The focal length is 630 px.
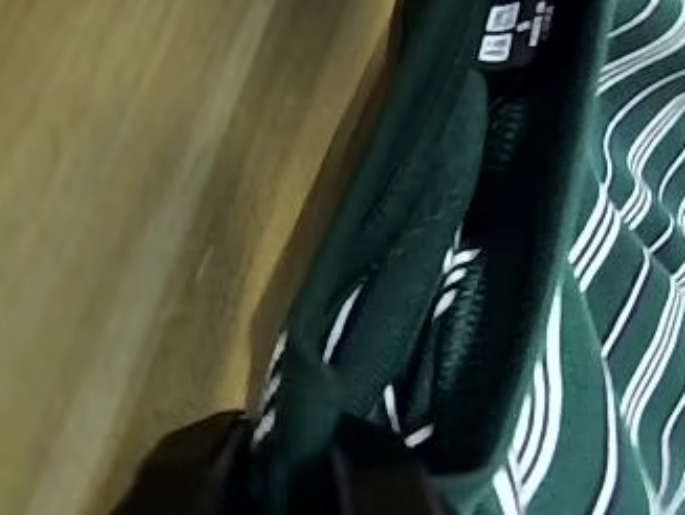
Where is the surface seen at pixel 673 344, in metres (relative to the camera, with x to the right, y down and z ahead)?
(0.098, 0.027, 0.196)

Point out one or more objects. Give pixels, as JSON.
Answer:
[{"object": "dark green collar band", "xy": [497, 143]}]

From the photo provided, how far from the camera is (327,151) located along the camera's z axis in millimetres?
133

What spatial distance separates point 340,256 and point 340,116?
0.04m

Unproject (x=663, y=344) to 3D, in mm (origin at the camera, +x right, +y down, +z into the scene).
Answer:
(93, 26, 192)

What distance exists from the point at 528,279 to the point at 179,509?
0.07 m

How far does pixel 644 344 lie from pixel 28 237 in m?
0.16

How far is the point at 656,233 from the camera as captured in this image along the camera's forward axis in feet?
0.68

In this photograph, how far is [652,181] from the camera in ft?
0.68

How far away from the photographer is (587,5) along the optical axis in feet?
0.45

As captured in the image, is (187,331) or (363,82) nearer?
(187,331)

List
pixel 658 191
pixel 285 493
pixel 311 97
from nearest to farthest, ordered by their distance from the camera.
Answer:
pixel 285 493, pixel 311 97, pixel 658 191

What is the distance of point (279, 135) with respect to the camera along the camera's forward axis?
12.5 cm

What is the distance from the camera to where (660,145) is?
0.21 metres

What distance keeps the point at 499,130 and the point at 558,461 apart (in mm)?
65

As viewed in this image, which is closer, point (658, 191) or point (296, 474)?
point (296, 474)

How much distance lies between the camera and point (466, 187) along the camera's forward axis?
123 millimetres

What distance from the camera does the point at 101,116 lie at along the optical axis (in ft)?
0.33
